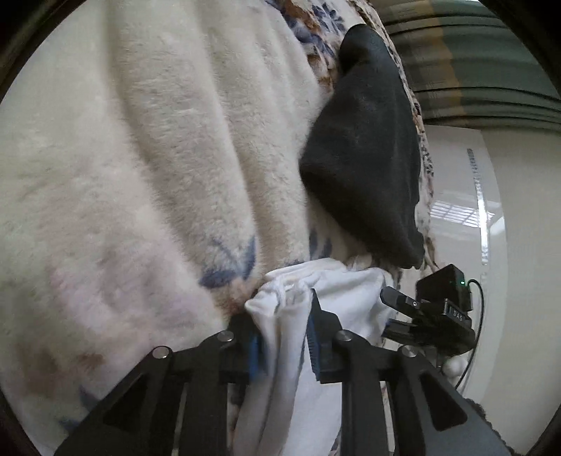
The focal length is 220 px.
camera-to-fluffy floral blanket seen at <140, 175> distance (centimetres)	5.8
camera proximity the small white garment seen at <291, 337> vs the folded dark garment seen at <368, 157>	small white garment
viewer distance to the spot at pixel <424, 159> (centimetres)	71.4
camera depth of the spot at pixel <390, 212> (centimetres)	16.2
true distance the small white garment seen at <291, 337> to the folded dark garment seen at <368, 157> (centimetres)	12.2
Distance (the spot at pixel <413, 176>, the fluffy floral blanket seen at <140, 175>) (centimetres)	31.1
farther one between the spot at pixel <413, 176> and the spot at pixel <345, 294>	spot at pixel <413, 176>
